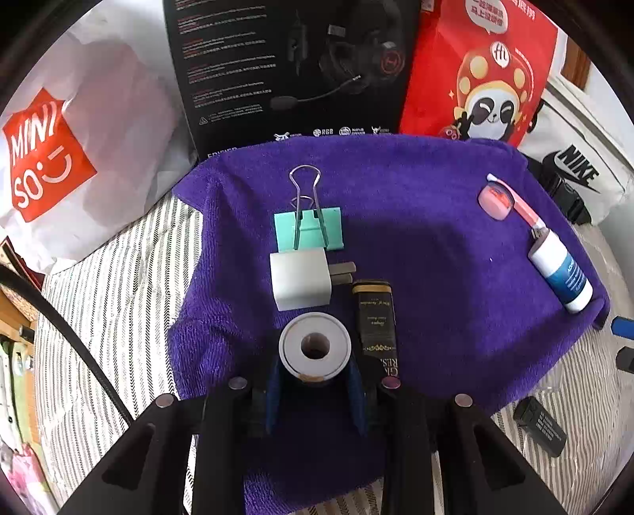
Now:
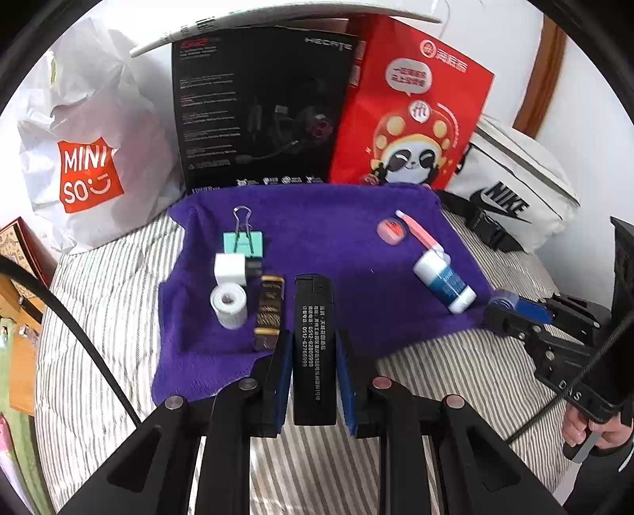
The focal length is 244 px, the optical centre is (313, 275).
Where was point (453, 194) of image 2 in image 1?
[526, 155]
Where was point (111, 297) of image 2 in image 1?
[104, 336]
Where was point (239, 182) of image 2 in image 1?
[277, 138]
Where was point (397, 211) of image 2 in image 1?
[489, 175]
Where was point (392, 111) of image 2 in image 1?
[474, 48]
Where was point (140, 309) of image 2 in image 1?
[148, 354]
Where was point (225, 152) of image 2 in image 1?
[255, 93]
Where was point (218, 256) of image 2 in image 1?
[274, 256]
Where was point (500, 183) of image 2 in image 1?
[573, 147]
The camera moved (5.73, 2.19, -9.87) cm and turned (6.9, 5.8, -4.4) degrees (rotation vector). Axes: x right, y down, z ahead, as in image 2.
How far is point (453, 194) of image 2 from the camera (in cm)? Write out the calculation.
Same point in image 1: (526, 155)
Lens distortion: too large to triangulate
Depth by eye ≈ 38.0 cm
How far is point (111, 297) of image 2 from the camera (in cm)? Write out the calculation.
Same point in image 1: (104, 336)
Lens distortion: too large to triangulate
Depth by eye ≈ 20.3 cm
